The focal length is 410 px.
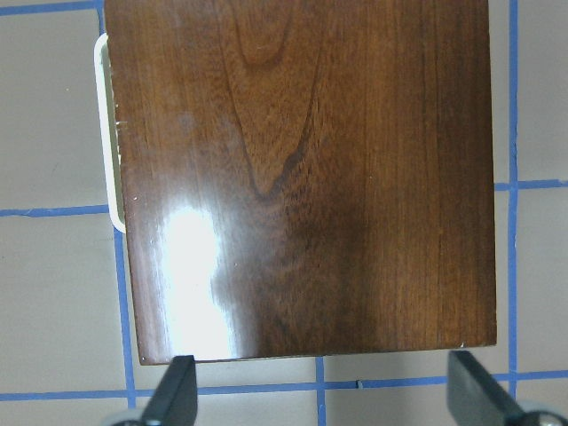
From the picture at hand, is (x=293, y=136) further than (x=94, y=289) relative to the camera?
No

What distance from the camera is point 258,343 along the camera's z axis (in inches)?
11.74

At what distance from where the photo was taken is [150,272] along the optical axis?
29.4cm

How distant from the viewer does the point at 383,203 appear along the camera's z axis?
288mm

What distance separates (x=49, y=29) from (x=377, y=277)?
47.9 centimetres

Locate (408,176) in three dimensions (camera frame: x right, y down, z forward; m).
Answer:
(0.085, -0.027, 0.286)

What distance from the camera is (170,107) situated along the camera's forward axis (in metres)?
0.284

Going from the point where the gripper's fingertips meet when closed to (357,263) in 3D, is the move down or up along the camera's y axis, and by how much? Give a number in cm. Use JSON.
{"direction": "up", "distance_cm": 2.3}

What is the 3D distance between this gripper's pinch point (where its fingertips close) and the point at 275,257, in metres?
0.137

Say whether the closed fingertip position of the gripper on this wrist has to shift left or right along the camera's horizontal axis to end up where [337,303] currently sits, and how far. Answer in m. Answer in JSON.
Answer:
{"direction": "right", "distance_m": 0.024}

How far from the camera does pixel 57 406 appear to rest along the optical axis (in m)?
0.529

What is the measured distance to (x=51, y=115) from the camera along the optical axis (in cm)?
49.8

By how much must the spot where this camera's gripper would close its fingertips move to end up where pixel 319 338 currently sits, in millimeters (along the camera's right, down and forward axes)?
(11, 32, 137)

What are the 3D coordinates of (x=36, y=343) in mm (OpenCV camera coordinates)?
(-318, 163, 522)

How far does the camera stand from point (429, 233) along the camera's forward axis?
0.949 feet

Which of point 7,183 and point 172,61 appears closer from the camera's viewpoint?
point 172,61

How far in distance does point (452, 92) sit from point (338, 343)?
0.192m

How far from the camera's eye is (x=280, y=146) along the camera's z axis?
28.5 cm

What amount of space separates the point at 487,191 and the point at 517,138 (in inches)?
10.06

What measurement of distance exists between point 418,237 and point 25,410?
0.549 metres

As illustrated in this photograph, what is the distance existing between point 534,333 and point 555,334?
0.026m

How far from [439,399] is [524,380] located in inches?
4.25

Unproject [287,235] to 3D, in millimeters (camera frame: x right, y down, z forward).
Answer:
(1, 15, 291)

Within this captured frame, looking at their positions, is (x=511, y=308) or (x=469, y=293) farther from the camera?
(x=511, y=308)

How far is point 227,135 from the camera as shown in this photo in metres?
0.285
